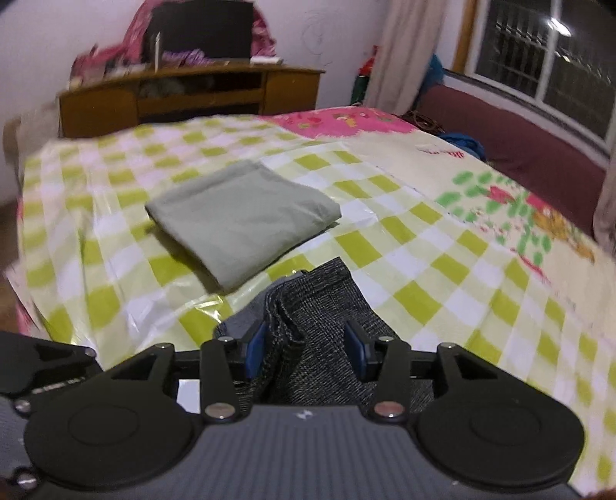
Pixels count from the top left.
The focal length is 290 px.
Prompt: Along the viewing direction, how far away is pixel (385,120), in cm? Just the number.
Response: 110.9

Prompt: Please tell me the depth of pixel (237,74) as seen from the camera. (Unit: cm) Just the number.
Response: 120.4

Prompt: More than 66 cm between the camera and pixel (318,122)? True or false?
Response: True.

Prompt: How much distance separates the camera from pixel (382,250), in cm? Just the number.
Response: 40.5

Prompt: Pixel (462,60) or pixel (139,145), farther from camera?
Response: pixel (462,60)

Prompt: What depth does the camera see pixel (474,310) at, in cm? Just the number.
Response: 34.2

